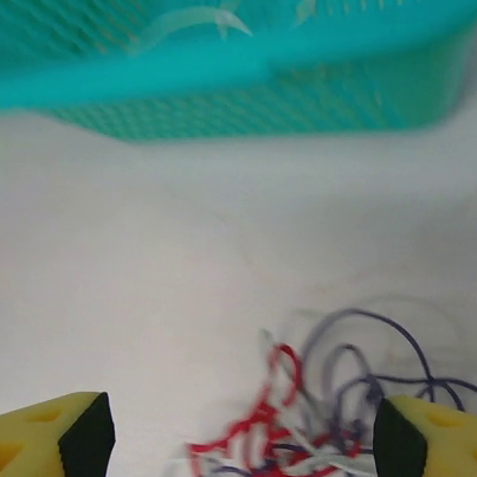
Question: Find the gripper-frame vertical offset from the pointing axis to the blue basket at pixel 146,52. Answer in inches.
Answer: up 2.5

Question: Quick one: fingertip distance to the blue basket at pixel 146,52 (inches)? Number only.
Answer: 4.3

